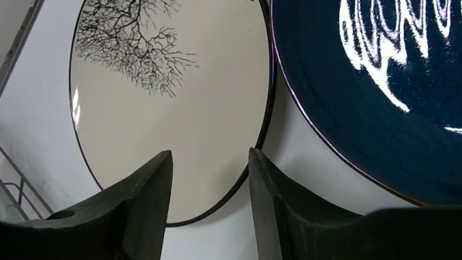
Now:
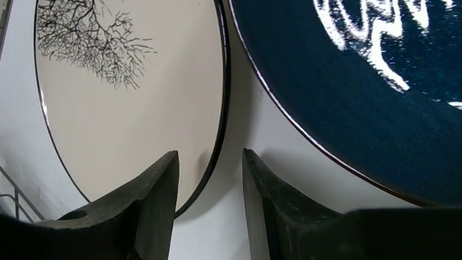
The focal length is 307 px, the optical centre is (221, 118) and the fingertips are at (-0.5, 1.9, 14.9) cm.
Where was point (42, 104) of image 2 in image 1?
[72, 100]
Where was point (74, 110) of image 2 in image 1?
[102, 109]
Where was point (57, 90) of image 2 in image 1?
[88, 90]
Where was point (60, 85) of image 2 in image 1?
[92, 85]
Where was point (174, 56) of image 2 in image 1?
[215, 72]
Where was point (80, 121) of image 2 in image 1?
[106, 120]
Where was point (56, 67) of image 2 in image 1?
[91, 68]
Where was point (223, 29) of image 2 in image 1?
[272, 58]
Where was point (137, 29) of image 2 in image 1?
[180, 44]
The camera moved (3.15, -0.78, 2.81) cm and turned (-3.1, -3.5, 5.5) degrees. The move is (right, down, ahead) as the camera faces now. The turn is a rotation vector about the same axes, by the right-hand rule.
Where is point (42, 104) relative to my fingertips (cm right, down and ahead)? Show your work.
In image 1: (72, 100)
Lens distortion: small
With the camera's turn undone = (72, 100) rotated by (3.1, 3.5, -5.5) degrees = (92, 97)
Parallax in x = 92 − 42 = 50 px
Pixels from centre = 92 − 221 = -129 px
Depth = (focal length × move right − pixels from centre × move ahead) / parallax = (307 × 3.15 − (-129) × 2.81) / 50 = (967.05 − (-362.49)) / 50 = 1329.54 / 50 = 26.6 cm
Right of the camera ≈ -15.7 cm
Down from the camera ≈ -1.3 cm
From the fingertips = (right, down, depth) − fingertips = (-15.7, -1.3, 26.6) − (-0.5, 1.9, 14.9) = (-15.2, -3.2, 11.7) cm
Between the fingers? no
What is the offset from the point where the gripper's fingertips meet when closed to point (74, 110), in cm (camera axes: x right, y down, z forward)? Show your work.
In image 1: (102, 109)
Lens distortion: small
With the camera's turn undone = (102, 109) rotated by (3.1, 3.5, -5.5) degrees = (122, 103)
Parallax in x = 122 − 74 = 48 px
Pixels from centre = 122 − 221 = -99 px
Depth = (focal length × move right − pixels from centre × move ahead) / parallax = (307 × 3.15 − (-99) × 2.81) / 48 = (967.05 − (-278.19)) / 48 = 1245.24 / 48 = 25.9 cm
Right of the camera = (x − centre x) × depth / focal length = (74 − 221) × 25.9 / 307 = -12.4 cm
Down from the camera = (y − centre y) × depth / focal length = (110 − 118) × 25.9 / 307 = -0.7 cm
From the fingertips = (right, down, depth) − fingertips = (-12.4, -0.7, 25.9) − (-0.5, 1.9, 14.9) = (-11.9, -2.6, 11.0) cm
Between the fingers? no
